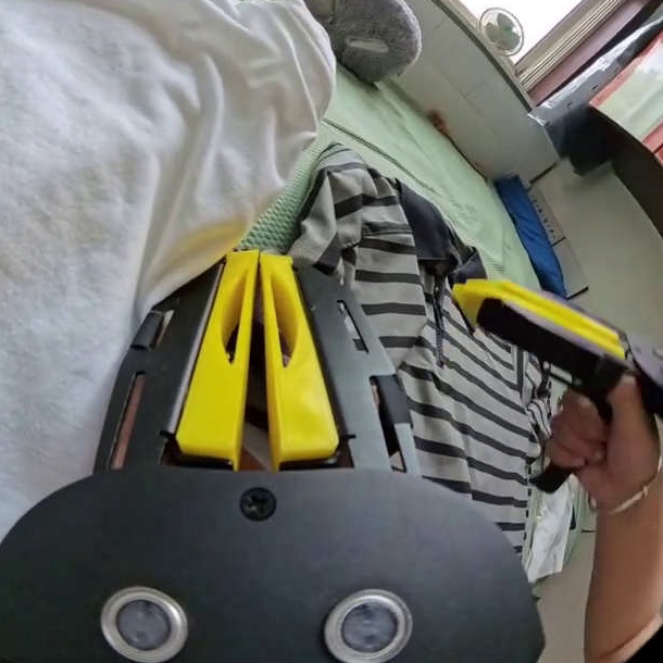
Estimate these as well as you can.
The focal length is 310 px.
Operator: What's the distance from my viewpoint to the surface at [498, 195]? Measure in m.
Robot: 1.324 m
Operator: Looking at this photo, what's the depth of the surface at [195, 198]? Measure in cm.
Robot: 8.6 cm
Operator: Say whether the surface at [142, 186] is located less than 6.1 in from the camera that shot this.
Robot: yes
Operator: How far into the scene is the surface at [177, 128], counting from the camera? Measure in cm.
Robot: 7.8 cm
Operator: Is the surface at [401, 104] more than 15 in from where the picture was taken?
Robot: yes
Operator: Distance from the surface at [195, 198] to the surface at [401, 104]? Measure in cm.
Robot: 113.1 cm
